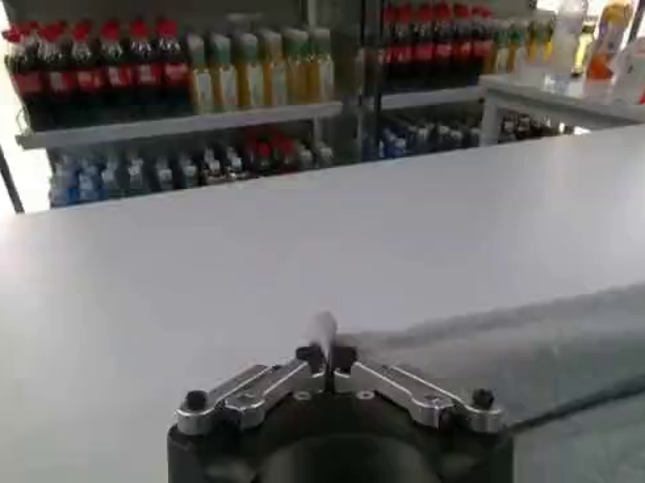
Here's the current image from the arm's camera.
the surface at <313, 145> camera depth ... 1461 millimeters
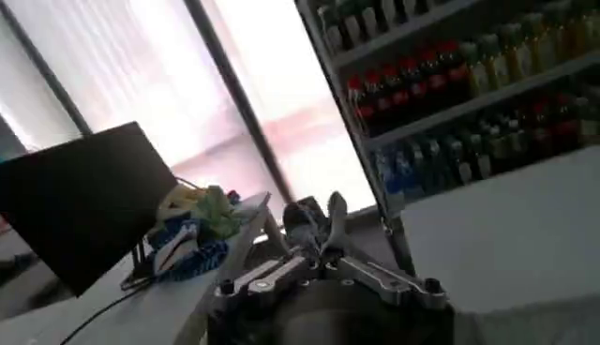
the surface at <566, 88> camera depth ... 1255 millimeters
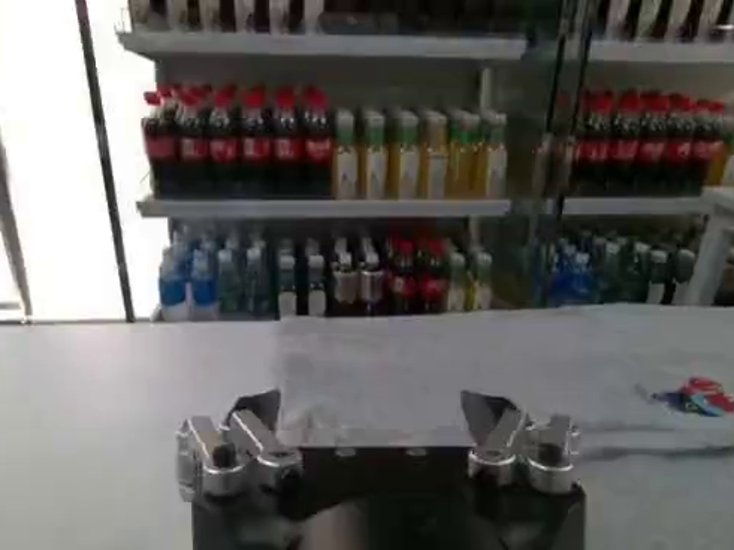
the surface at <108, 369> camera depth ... 369 millimeters
